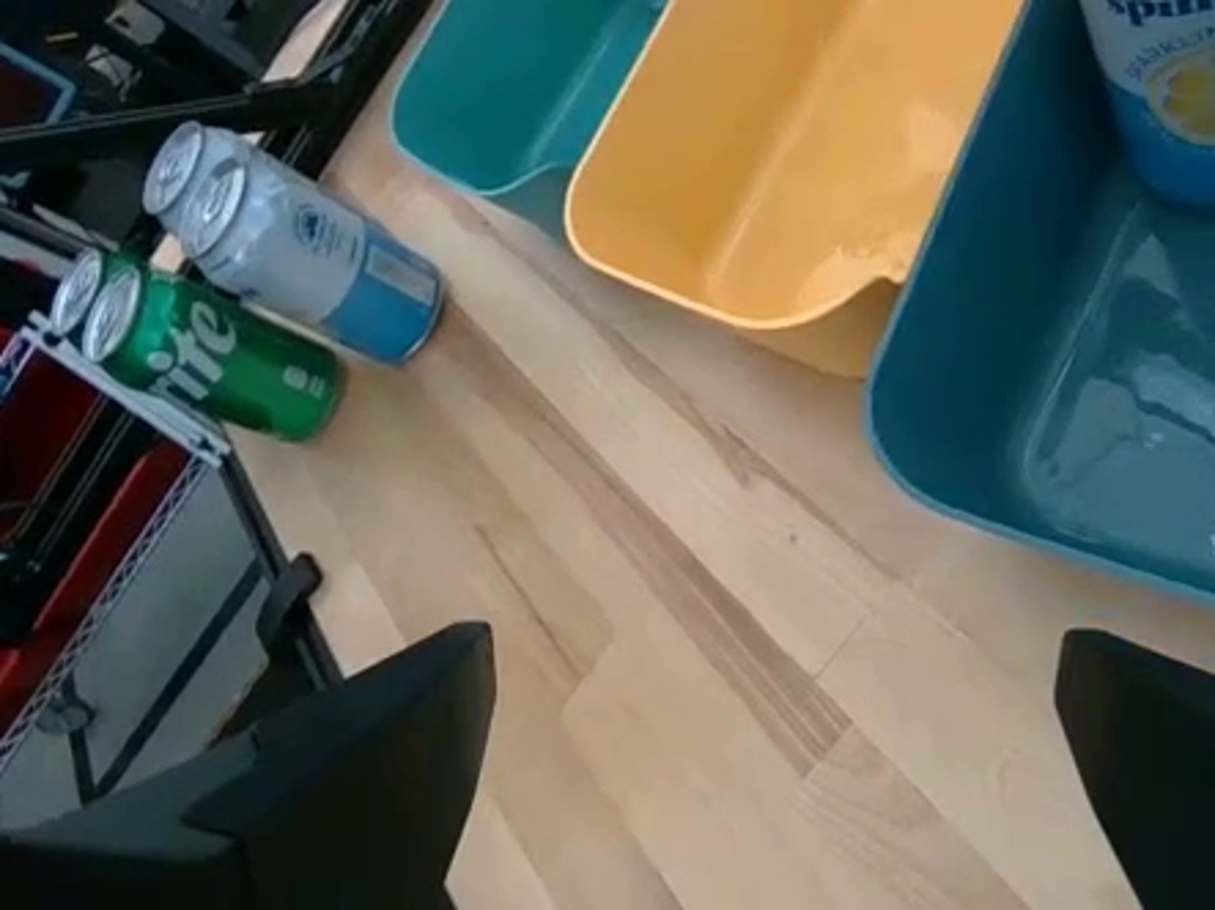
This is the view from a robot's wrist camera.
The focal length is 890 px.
Which horizontal direction does the yellow tray at (761,176) take toward the green can at (176,341) in this image, right or left?
Left.

Against the blue tray at (1090,420) as a reference, what is the depth of the green can at (176,341) relative to the camera? Answer farther or closer.
Farther.

To end up at the blue soda can at (292,250), should the blue tray at (1090,420) be nudged left or right?
Left.

